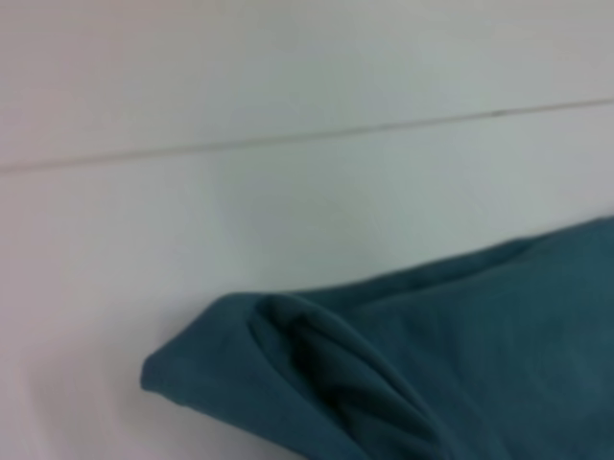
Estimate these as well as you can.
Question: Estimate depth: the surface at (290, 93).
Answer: 40.7 centimeters

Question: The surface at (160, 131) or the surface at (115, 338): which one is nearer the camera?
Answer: the surface at (115, 338)

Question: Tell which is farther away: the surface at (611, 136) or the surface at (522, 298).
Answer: the surface at (611, 136)

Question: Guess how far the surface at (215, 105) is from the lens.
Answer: 37.7 centimeters

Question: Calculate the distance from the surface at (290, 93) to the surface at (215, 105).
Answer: 5.8 centimeters

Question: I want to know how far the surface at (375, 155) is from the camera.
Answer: 39.0 centimeters

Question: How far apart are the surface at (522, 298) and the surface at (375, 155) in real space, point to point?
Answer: 12.9 centimeters

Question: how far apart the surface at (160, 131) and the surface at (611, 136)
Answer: 37.2 centimeters

